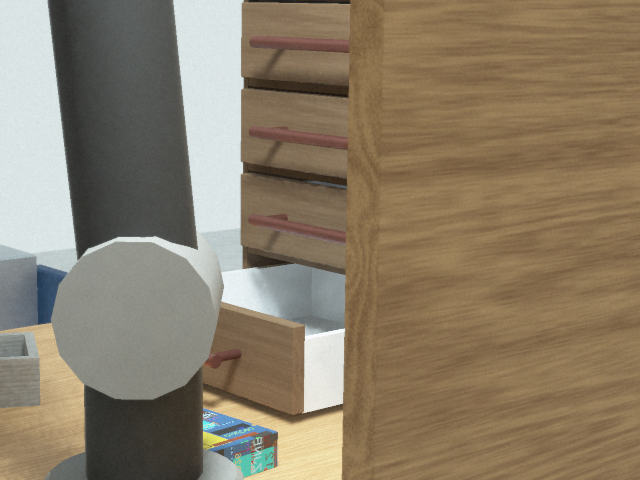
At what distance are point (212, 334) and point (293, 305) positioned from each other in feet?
1.924

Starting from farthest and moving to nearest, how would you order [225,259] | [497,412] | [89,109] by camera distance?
[225,259], [89,109], [497,412]

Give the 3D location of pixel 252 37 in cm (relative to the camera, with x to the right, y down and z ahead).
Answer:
(-6.0, -18.0, 121.8)

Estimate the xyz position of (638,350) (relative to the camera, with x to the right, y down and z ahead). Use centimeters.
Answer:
(15.8, 5.5, 68.1)

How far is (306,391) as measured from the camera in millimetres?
1059

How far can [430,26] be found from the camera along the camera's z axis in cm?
55.4

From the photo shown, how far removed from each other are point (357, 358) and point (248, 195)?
0.741 m

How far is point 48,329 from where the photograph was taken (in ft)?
4.416

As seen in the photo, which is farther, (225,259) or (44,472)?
(225,259)

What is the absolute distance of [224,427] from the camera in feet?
3.149

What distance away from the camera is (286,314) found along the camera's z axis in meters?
1.356

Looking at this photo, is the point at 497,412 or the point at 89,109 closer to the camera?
the point at 497,412

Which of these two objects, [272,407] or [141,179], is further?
[272,407]

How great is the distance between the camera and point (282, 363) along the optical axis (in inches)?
41.40

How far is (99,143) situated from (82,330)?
4.17 inches

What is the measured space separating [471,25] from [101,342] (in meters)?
0.313

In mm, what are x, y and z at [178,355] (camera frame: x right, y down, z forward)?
(-80, 65, 777)

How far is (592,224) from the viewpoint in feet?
2.108

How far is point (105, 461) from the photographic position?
0.808 meters

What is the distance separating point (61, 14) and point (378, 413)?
32.9 centimetres

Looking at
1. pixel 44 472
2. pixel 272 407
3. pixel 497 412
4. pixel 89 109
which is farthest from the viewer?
pixel 272 407

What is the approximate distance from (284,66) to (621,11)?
63.2 cm

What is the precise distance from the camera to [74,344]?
0.774 m
